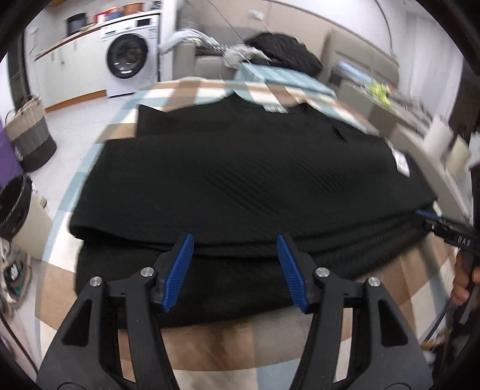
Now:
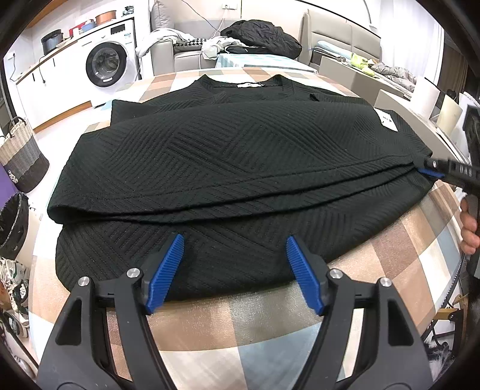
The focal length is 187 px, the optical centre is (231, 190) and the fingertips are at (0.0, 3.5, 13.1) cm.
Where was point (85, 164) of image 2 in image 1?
[110, 178]
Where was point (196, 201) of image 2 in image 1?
[228, 237]
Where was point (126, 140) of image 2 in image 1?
[154, 159]
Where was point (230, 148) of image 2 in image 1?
[259, 186]
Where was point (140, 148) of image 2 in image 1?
[168, 171]
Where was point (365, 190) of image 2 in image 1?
[374, 235]
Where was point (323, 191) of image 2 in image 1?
[339, 238]
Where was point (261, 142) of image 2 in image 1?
[287, 181]
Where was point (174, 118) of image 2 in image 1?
[203, 144]
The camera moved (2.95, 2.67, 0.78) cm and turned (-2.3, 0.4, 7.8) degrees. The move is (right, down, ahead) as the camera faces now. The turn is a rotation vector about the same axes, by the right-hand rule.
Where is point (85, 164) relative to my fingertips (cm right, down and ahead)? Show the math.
Match in image 1: (110, 178)
Lens distortion: too large to triangulate
Depth ≈ 15.1 cm
Right of the camera ≈ -15.5 cm
Down from the camera ≈ -2.8 cm
From the fingertips = (right, down, depth) − fingertips = (-15.5, -2.8, 15.1) − (0.0, 3.5, 13.1) = (-15.5, -6.3, 2.0) cm
If I closed now, would that point be between the fingertips? no
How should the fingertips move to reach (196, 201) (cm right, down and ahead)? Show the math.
Match in image 1: (228, 237)
Lens distortion: small
Without the rotation = (228, 237) rotated by (2.3, -0.4, -7.8) degrees = (233, 229)
Parallax in x = 233 − 196 = 37 px
Pixels from centre = 233 − 231 = 2 px
Depth = (focal length × move right − pixels from centre × move ahead) ÷ parallax = (187 × 2.95 − 2 × 0.78) ÷ 37 = (551.65 − 1.56) ÷ 37 = 550.09 ÷ 37 = 14.9 cm
Right of the camera = (x − centre x) × depth ÷ focal length = (196 − 231) × 14.9 ÷ 187 = -2.8 cm
Down from the camera = (y − centre y) × depth ÷ focal length = (201 − 190) × 14.9 ÷ 187 = 0.9 cm
From the fingertips = (right, down, depth) − fingertips = (-2.8, 0.9, 14.9) − (0.0, 3.5, 13.1) = (-2.8, -2.6, 1.8) cm
If I closed now, would that point be between the fingertips? no
